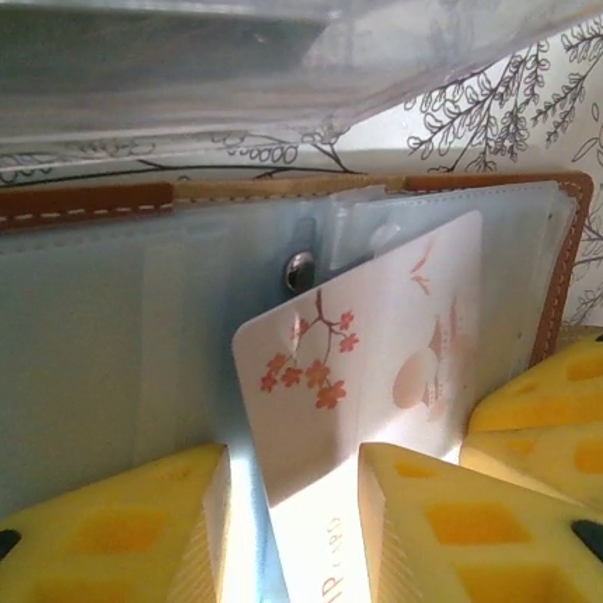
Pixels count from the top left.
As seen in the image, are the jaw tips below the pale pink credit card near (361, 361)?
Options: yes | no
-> yes
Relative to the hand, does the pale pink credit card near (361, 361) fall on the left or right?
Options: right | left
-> right
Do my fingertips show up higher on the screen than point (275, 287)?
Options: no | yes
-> no
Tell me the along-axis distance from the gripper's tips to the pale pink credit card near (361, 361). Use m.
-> 0.007 m
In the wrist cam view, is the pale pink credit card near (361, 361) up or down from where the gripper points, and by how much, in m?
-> up 0.017 m
